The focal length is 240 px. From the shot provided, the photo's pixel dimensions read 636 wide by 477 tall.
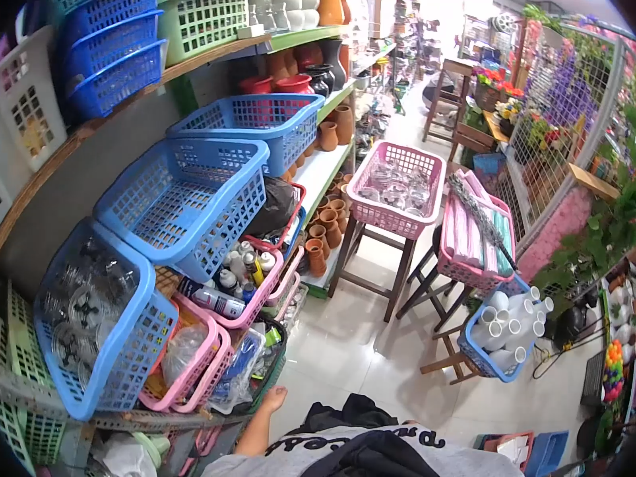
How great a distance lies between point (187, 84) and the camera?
64.9 centimetres

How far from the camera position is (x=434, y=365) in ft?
3.559

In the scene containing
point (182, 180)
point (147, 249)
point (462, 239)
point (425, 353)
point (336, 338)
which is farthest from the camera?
point (336, 338)

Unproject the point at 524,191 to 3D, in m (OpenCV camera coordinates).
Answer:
(1.201, -0.272, 1.020)

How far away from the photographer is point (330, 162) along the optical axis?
135.5 cm

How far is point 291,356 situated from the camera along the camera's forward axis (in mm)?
1338

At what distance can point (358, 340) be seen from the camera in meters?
1.346

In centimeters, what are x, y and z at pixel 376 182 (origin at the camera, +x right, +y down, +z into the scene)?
(23.3, -22.3, 93.7)

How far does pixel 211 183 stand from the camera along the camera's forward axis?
0.602 meters

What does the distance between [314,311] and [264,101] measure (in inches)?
47.24

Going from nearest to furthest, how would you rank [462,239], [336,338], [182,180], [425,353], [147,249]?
[147,249] < [182,180] < [462,239] < [425,353] < [336,338]

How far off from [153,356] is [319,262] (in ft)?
3.594

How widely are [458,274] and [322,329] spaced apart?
928 mm

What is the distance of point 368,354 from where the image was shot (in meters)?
1.279

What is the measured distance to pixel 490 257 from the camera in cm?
64.9

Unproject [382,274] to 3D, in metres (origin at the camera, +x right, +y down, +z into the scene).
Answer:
(0.428, 0.239, 1.560)

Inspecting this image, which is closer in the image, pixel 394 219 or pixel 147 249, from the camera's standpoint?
pixel 147 249

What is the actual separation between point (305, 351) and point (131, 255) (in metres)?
1.266

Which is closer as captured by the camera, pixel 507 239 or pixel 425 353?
pixel 507 239

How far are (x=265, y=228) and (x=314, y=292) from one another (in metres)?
0.751

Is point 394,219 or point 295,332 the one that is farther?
point 295,332

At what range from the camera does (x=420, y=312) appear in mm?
1376

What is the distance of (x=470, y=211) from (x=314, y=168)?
84.8cm
